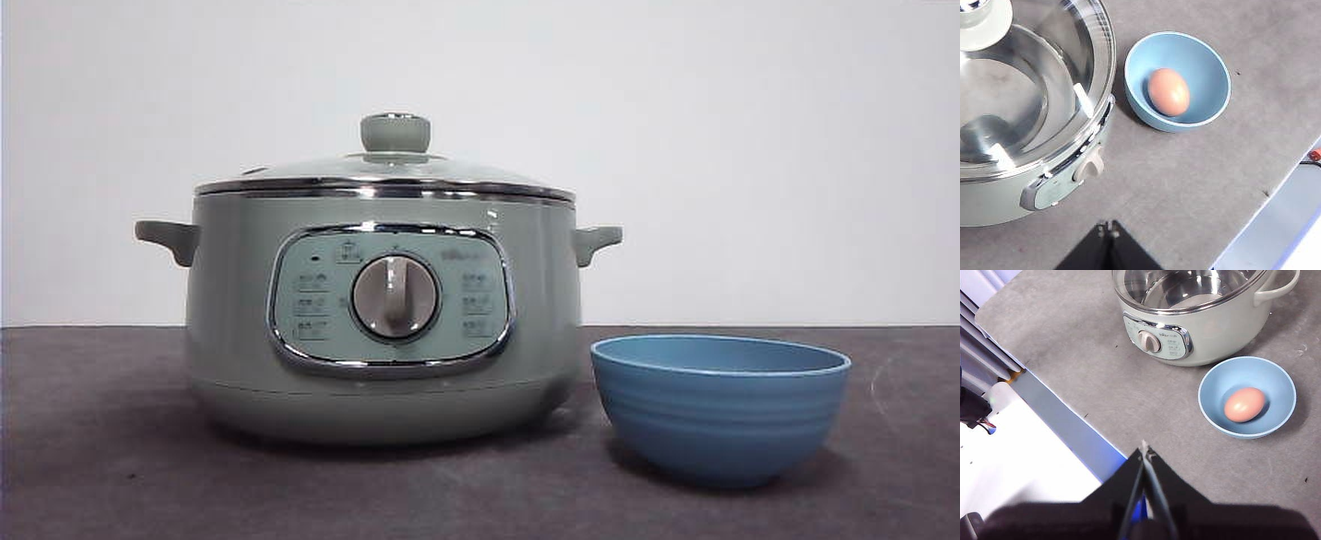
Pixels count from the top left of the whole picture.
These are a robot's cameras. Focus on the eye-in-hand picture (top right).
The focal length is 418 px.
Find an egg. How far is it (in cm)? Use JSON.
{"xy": [1168, 89], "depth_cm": 46.8}
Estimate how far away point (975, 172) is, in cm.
29.2
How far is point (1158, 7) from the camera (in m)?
0.566
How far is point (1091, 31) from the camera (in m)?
0.376
